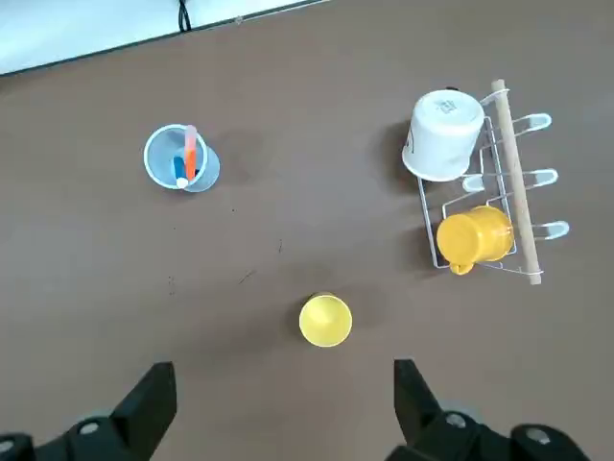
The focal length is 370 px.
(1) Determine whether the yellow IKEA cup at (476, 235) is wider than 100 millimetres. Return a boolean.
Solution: false
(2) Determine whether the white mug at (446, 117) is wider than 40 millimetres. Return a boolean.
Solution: true
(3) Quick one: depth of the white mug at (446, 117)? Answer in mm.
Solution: 453 millimetres
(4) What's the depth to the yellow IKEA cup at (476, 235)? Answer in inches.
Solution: 17.8 inches
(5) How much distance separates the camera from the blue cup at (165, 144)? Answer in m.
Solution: 0.543 metres
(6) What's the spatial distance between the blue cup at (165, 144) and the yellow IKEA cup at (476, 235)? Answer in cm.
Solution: 44.5 centimetres
